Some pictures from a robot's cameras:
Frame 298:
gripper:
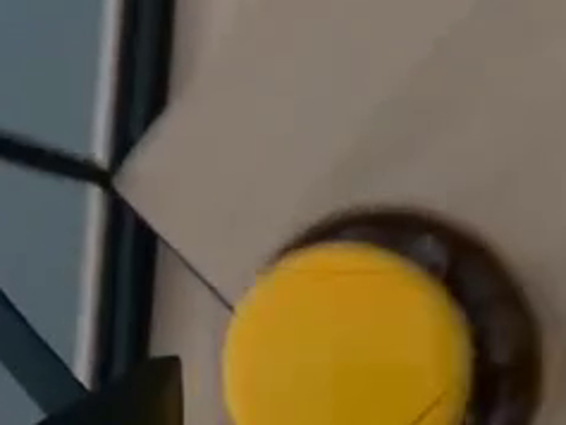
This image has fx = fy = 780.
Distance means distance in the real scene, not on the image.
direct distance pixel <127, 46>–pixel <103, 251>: 9.6 cm
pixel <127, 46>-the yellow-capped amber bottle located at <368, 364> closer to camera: the yellow-capped amber bottle located at <368, 364>
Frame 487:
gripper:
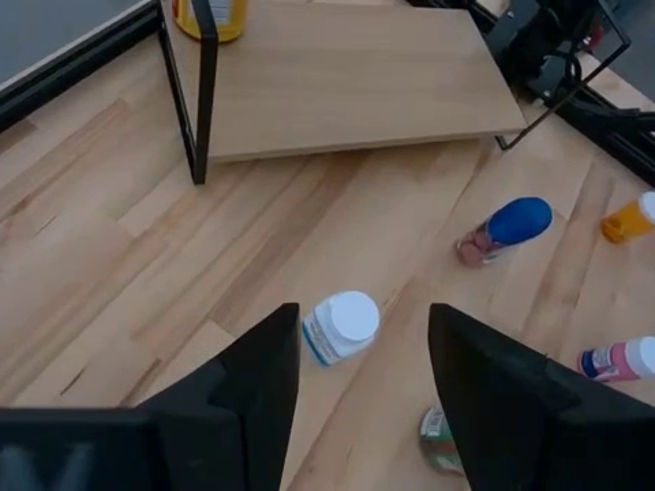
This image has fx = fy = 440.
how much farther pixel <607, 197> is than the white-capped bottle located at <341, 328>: 27.5 cm
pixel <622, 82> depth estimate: 71.7 cm
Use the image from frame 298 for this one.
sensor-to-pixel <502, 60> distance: 26.8 cm
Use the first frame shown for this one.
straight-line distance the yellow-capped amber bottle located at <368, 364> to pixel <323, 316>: 1.2 cm
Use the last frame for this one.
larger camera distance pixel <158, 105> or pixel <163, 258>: pixel <158, 105>
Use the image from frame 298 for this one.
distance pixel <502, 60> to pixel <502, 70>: 0.3 cm
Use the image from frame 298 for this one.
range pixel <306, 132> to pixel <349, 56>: 3.2 cm
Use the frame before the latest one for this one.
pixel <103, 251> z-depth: 35.8 cm
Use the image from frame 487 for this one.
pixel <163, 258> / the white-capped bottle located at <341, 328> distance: 17.6 cm
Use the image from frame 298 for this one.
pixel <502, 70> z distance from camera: 26.7 cm
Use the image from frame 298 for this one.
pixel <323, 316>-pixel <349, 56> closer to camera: pixel <323, 316>
